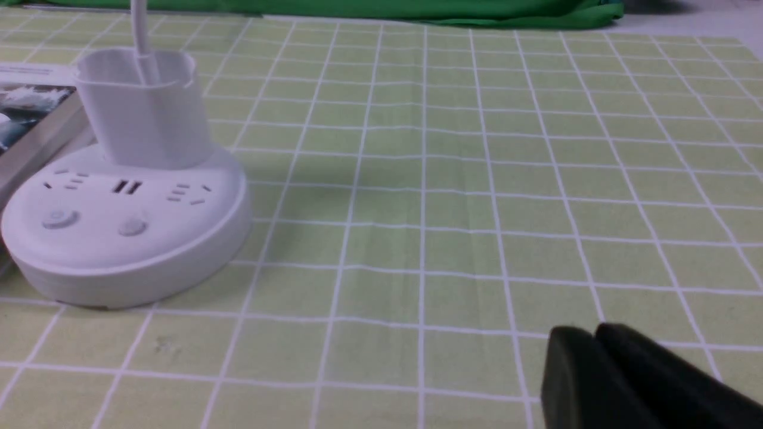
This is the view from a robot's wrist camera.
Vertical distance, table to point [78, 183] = 1.3 inches
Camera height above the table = 9.1 inches
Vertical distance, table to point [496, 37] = 0.0 inches
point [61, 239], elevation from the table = 1.2 inches
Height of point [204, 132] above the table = 2.0 inches
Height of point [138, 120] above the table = 2.6 inches
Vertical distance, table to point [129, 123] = 2.5 inches
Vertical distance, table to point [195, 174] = 1.3 inches
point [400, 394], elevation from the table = 0.0 inches
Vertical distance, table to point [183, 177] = 1.3 inches
